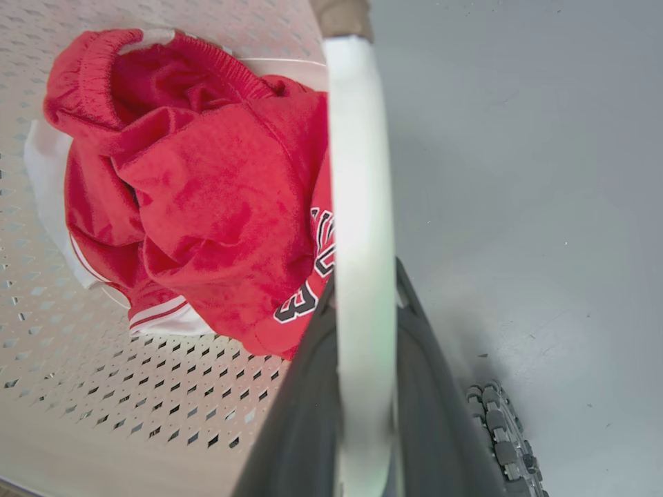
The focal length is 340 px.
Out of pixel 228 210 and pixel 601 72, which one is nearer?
pixel 228 210

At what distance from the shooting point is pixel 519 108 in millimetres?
400

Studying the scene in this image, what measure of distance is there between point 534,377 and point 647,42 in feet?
1.45

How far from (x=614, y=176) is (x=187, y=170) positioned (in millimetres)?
467

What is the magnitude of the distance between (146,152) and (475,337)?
17.80 inches

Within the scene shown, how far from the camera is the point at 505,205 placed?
42.6cm

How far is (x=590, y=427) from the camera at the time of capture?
45.1 cm

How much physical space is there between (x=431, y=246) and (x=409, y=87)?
21.1 cm

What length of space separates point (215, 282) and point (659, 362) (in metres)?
0.56

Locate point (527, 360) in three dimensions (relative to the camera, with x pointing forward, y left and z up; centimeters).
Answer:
(45.8, -27.5, -15.9)

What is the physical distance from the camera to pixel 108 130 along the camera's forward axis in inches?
7.42

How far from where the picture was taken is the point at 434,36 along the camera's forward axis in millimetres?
416

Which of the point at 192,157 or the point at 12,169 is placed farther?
the point at 12,169

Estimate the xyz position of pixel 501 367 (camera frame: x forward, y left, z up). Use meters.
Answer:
(0.472, -0.243, -0.172)

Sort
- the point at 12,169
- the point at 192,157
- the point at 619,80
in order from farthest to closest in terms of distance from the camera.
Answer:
the point at 619,80
the point at 12,169
the point at 192,157

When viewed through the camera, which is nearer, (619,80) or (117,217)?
(117,217)

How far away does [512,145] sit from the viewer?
411 mm

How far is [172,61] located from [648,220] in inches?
20.50

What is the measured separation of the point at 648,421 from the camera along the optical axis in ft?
1.40

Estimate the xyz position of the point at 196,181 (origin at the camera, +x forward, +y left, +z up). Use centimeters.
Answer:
(18.2, 6.9, 3.5)

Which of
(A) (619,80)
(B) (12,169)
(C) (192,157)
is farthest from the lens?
(A) (619,80)

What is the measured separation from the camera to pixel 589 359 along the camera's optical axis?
433 mm

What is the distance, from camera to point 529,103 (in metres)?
0.40
